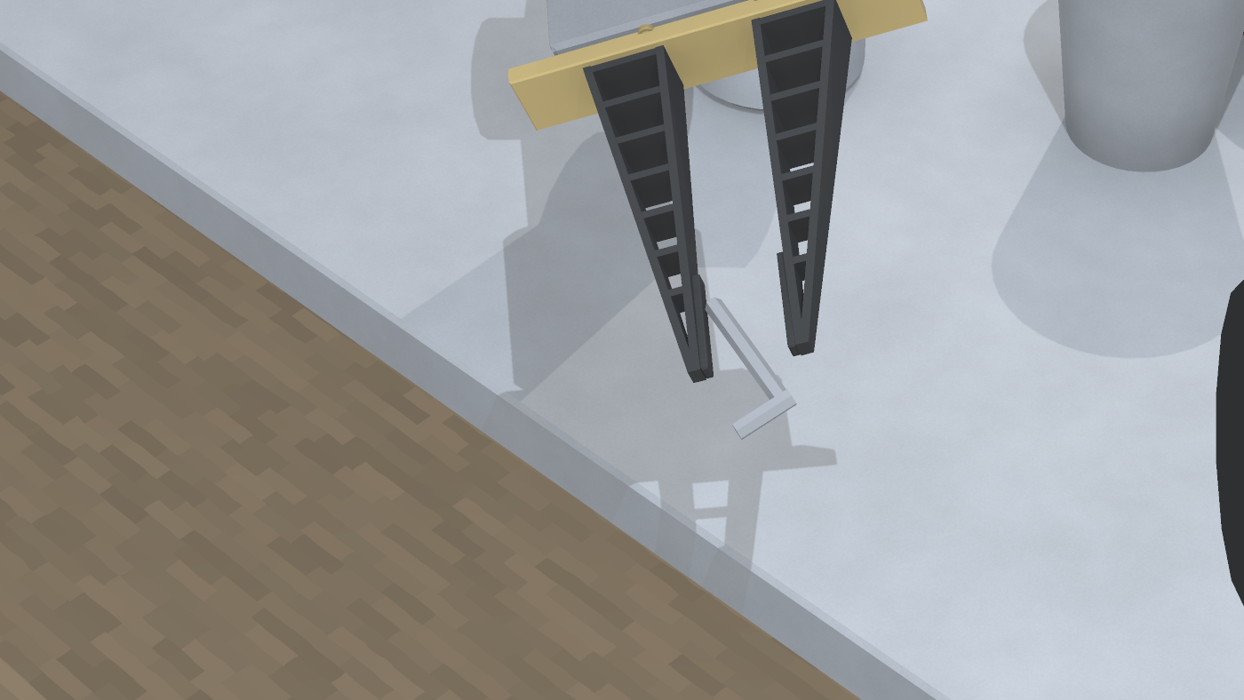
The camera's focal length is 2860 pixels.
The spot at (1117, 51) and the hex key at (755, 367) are 40.1 centimetres apart.
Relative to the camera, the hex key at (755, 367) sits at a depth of 73.0 centimetres.
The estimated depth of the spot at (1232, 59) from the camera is 110.2 centimetres.
